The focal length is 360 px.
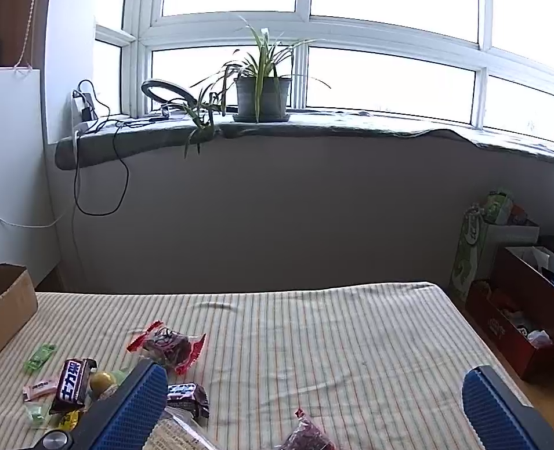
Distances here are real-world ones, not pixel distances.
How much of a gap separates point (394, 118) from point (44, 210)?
1.362 metres

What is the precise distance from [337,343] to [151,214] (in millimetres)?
611

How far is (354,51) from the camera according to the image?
143.9 centimetres

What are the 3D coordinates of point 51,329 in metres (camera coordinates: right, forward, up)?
(-0.300, 0.387, -0.126)

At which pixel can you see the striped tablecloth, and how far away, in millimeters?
(369, 362), 348 millimeters

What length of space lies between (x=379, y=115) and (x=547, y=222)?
0.842 metres

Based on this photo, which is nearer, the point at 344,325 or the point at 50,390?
the point at 50,390

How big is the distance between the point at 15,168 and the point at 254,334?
2.263 feet

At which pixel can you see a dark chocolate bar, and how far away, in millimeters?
(73, 384), 284 millimeters

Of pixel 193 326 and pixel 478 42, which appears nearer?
pixel 193 326

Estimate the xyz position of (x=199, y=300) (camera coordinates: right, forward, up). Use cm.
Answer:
(-10.5, 46.5, -9.9)

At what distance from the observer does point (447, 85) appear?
58.75 inches

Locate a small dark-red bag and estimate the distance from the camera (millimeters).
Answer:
[302, 449], 215 millimeters

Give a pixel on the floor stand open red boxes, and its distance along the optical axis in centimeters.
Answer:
(537, 316), 62.1 centimeters

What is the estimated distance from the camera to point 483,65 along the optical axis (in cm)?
142.2

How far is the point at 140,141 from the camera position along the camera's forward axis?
78.8 cm

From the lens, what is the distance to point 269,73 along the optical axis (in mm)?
809

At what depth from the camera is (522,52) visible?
1.396 m

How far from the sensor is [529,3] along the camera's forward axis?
4.226 ft

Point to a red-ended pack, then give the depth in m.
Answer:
(169, 345), 0.336 m

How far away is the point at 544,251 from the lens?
29.52 inches

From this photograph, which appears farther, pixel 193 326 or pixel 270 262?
pixel 270 262
